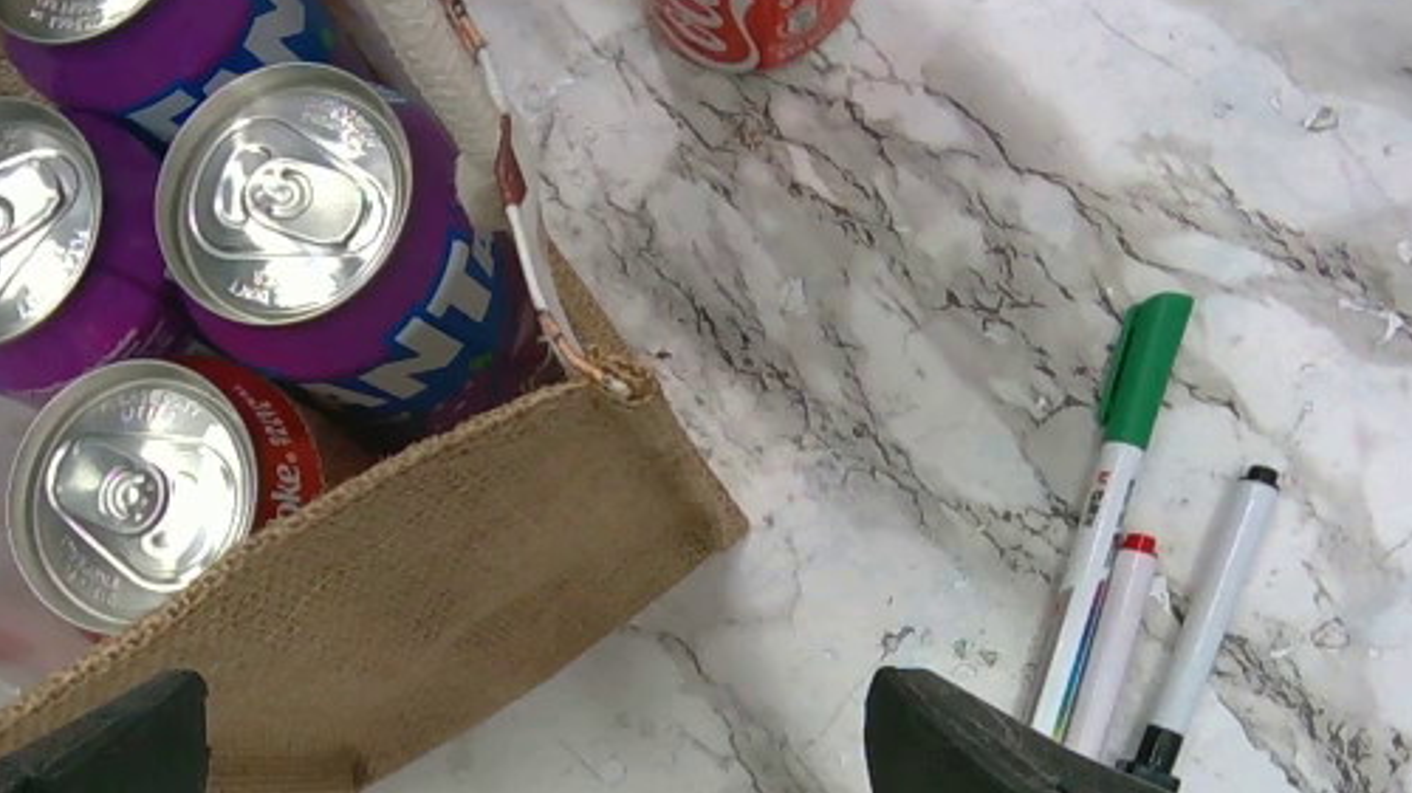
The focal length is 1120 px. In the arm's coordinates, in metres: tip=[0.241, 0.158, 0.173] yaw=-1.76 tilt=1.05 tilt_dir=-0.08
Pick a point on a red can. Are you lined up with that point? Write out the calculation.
Red can: at (755, 9)
Going straight down, the gripper lands at: (662, 708)
Error right in the picture ~ 0.033 m
Error up in the picture ~ 0.180 m
Picture right, in the arm's axes = (cos(yaw), sin(yaw)) = (cos(-1.76), sin(-1.76)) = (-0.188, -0.982)
Picture up, in the arm's axes = (-sin(yaw), cos(yaw)) = (0.982, -0.188)
Move = error right * picture right + error up * picture up = 0.033 * (-0.188, -0.982) + 0.180 * (0.982, -0.188) = (0.171, -0.066) m
New position = tip + move = (0.241, 0.158) + (0.171, -0.066) = (0.412, 0.092) m
Distance to move = sqrt(0.171**2 + (-0.066)**2) = 0.183 m
Lined up (within 0.02 m)? 0.183 >= 0.02, so no
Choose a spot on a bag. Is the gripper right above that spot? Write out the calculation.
Bag: at (427, 591)
Going straight down, the gripper lands at: (662, 708)
Error right in the picture ~ -0.034 m
Error up in the picture ~ 0.021 m
Picture right, in the arm's axes = (cos(yaw), sin(yaw)) = (cos(-1.76), sin(-1.76)) = (-0.188, -0.982)
Picture up, in the arm's axes = (-sin(yaw), cos(yaw)) = (0.982, -0.188)
Move = error right * picture right + error up * picture up = -0.034 * (-0.188, -0.982) + 0.021 * (0.982, -0.188) = (0.027, 0.029) m
New position = tip + move = (0.241, 0.158) + (0.027, 0.029) = (0.268, 0.187) m
Distance to move = sqrt(0.027**2 + 0.029**2) = 0.040 m
Lined up (within 0.02 m)? 0.040 >= 0.02, so no
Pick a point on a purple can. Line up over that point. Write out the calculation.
Purple can: at (21, 252)
Going straight down, the gripper lands at: (662, 708)
Error right in the picture ~ -0.117 m
Error up in the picture ~ 0.092 m
Picture right, in the arm's axes = (cos(yaw), sin(yaw)) = (cos(-1.76), sin(-1.76)) = (-0.188, -0.982)
Picture up, in the arm's axes = (-sin(yaw), cos(yaw)) = (0.982, -0.188)
Move = error right * picture right + error up * picture up = -0.117 * (-0.188, -0.982) + 0.092 * (0.982, -0.188) = (0.112, 0.098) m
New position = tip + move = (0.241, 0.158) + (0.112, 0.098) = (0.353, 0.256) m
Distance to move = sqrt(0.112**2 + 0.098**2) = 0.149 m
Lined up already (within 0.02 m)? 0.149 >= 0.02, so no
